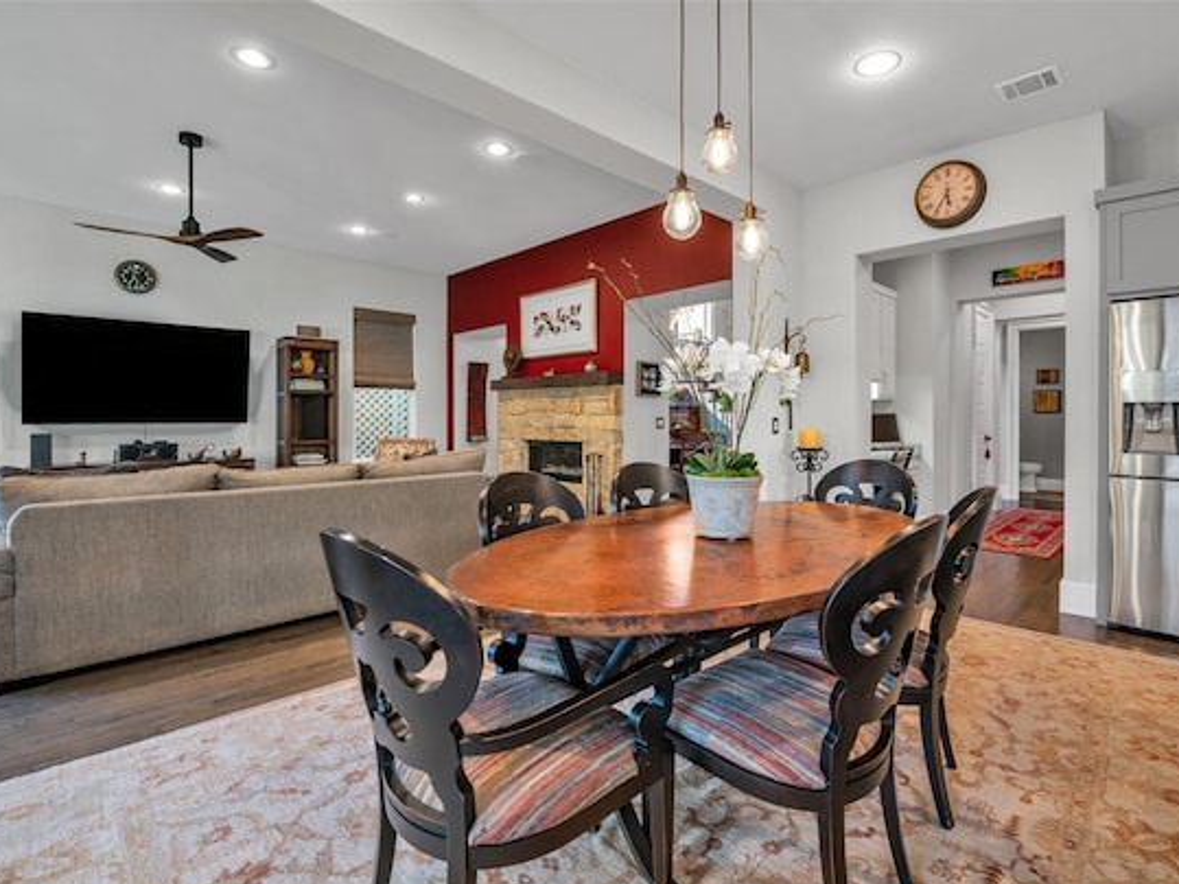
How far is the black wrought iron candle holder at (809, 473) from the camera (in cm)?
425.2
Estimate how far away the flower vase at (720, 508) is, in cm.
173.6
